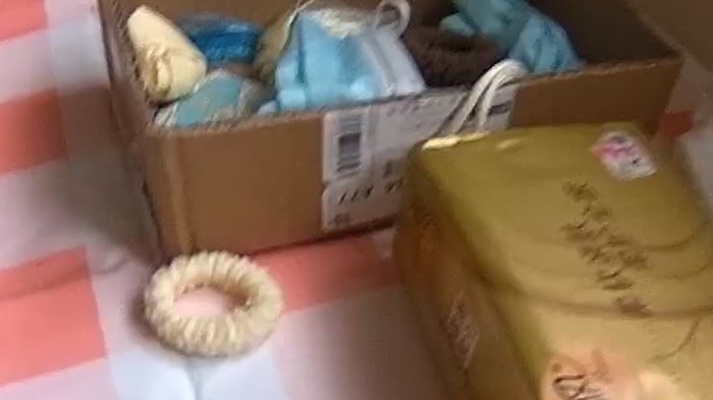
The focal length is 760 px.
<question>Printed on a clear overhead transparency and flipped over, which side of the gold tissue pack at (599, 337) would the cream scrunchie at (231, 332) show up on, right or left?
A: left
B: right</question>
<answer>B</answer>
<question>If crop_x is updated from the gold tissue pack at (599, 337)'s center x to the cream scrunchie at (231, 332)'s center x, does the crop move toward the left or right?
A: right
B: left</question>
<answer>B</answer>
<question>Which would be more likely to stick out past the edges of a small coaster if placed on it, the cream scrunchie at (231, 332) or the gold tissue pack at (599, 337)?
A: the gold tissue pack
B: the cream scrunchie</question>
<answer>A</answer>
